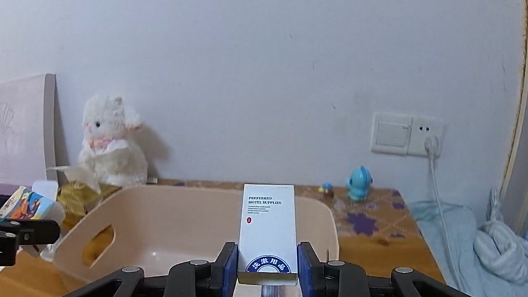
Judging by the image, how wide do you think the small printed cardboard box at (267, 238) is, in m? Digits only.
0.027
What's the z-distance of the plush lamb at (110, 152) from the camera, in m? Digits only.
0.574
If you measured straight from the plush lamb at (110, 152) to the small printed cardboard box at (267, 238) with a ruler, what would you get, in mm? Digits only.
541
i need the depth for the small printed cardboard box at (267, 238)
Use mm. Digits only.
147
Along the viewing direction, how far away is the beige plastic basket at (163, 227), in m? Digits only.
0.447
